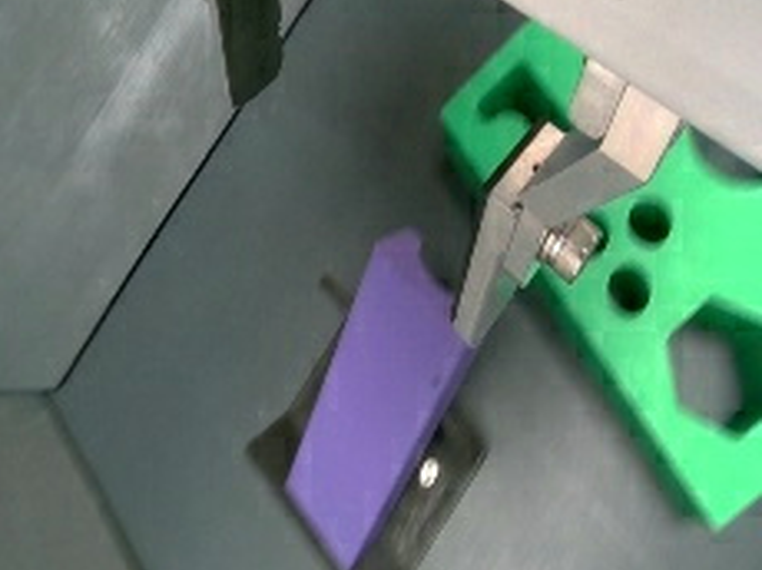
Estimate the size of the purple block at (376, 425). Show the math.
Physical size ≈ 15.5 cm
Edges: (328, 555), (431, 279)
Size in pixels = √((431 − 328)² + (555 − 279)²) = 295 px
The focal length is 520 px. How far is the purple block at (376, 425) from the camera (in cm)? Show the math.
Distance from the camera = focal length × physical size / size in pixels = 520 × 15.5 / 295 = 27.3 cm
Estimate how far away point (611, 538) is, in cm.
30.7
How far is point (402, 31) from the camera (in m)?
0.41
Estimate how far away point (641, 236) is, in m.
0.33
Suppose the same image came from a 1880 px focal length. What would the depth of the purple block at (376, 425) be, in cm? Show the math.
Distance from the camera = focal length × physical size / size in pixels = 1880 × 15.5 / 295 = 98.8 cm
